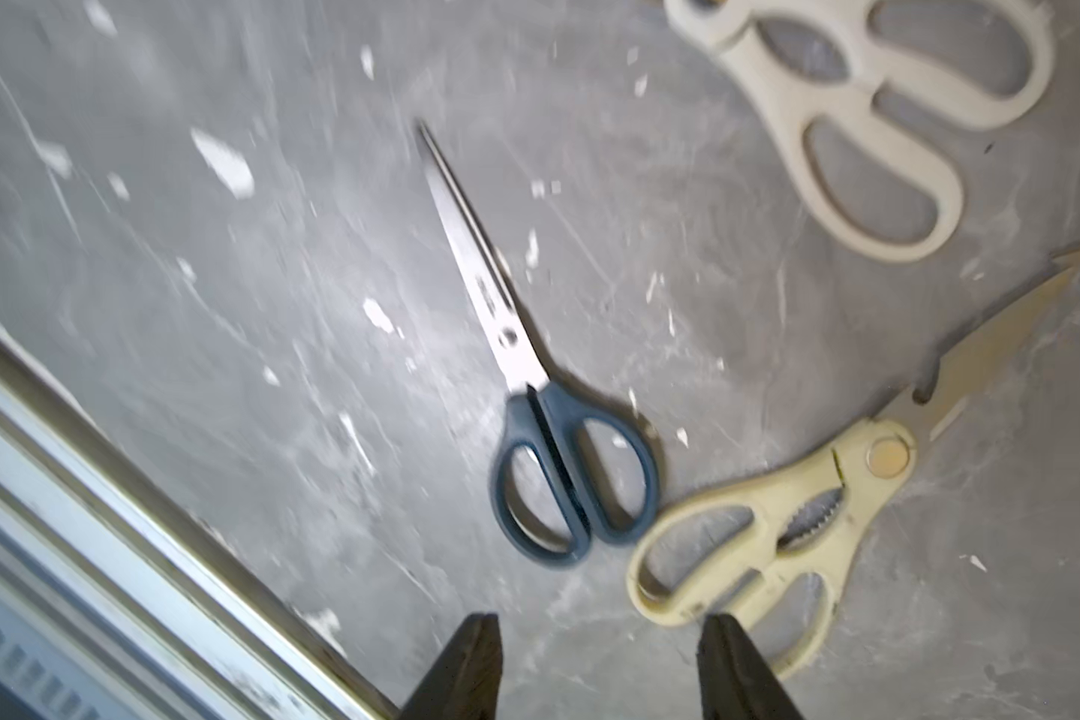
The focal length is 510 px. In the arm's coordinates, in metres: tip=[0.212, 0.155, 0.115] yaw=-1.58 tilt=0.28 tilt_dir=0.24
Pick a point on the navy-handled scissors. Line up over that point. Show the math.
Navy-handled scissors: pixel (560, 462)
Where the gripper would land: (612, 432)
Gap right in the picture: about -0.021 m
Gap up in the picture: about -0.013 m
Picture right, in the arm's axes = (cos(yaw), sin(yaw)) = (cos(-1.58), sin(-1.58)) = (-0.009, -1.000)
Picture up, in the arm's axes = (-sin(yaw), cos(yaw)) = (1.000, -0.009)
Move = gap right * picture right + gap up * picture up = -0.021 * (-0.009, -1.000) + (-0.013) * (1.000, -0.009) = (-0.013, 0.021) m
Target = tip + move = (0.212, 0.155) + (-0.013, 0.021) = (0.199, 0.176) m
Distance to move = sqrt((-0.013)^2 + 0.021^2) = 0.025 m
Lined up before moving (within 0.02 m)? 0.025 >= 0.02, so no
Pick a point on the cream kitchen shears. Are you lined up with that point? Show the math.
Cream kitchen shears: pixel (774, 531)
Where the gripper would land: (612, 432)
Gap right in the picture: about 0.064 m
Gap up in the picture: about -0.034 m
Picture right, in the arm's axes = (cos(yaw), sin(yaw)) = (cos(-1.58), sin(-1.58)) = (-0.009, -1.000)
Picture up, in the arm's axes = (-sin(yaw), cos(yaw)) = (1.000, -0.009)
Move = gap right * picture right + gap up * picture up = 0.064 * (-0.009, -1.000) + (-0.034) * (1.000, -0.009) = (-0.035, -0.064) m
Target = tip + move = (0.212, 0.155) + (-0.035, -0.064) = (0.177, 0.091) m
Distance to move = sqrt((-0.035)^2 + (-0.064)^2) = 0.073 m
Lined up (within 0.02 m)? 0.073 >= 0.02, so no
